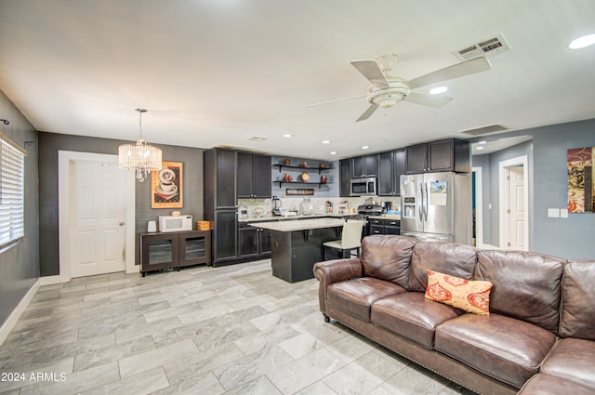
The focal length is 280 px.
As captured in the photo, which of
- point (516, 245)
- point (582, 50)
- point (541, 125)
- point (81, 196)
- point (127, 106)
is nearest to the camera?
point (582, 50)

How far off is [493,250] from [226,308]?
9.58 feet

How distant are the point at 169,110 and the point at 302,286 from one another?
3.00m

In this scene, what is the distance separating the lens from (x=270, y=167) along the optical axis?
21.3ft

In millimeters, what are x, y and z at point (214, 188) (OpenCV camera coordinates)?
(-1674, -187, 5586)

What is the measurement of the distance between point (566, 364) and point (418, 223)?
3853 millimetres

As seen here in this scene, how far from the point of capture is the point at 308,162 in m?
7.62

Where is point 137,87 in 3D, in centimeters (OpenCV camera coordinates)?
(-152, -104, 263)

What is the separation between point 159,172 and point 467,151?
19.2ft

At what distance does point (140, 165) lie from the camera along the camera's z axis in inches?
140

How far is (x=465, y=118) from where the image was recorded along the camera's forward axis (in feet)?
12.2

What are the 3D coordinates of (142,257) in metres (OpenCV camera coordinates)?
(-2.71, 1.06, 4.86)

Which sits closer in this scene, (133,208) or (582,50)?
(582,50)

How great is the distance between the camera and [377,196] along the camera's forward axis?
694 centimetres

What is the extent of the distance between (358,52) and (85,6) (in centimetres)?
168

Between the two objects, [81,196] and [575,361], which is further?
[81,196]

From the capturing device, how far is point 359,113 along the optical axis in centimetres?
351

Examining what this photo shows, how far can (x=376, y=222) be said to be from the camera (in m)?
6.16

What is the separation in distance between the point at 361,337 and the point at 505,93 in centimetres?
284

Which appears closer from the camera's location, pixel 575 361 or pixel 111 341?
pixel 575 361

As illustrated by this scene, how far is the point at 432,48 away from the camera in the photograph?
1.98 metres

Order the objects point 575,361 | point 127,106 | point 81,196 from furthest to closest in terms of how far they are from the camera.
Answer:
point 81,196 → point 127,106 → point 575,361

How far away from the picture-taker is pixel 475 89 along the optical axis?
8.96 ft
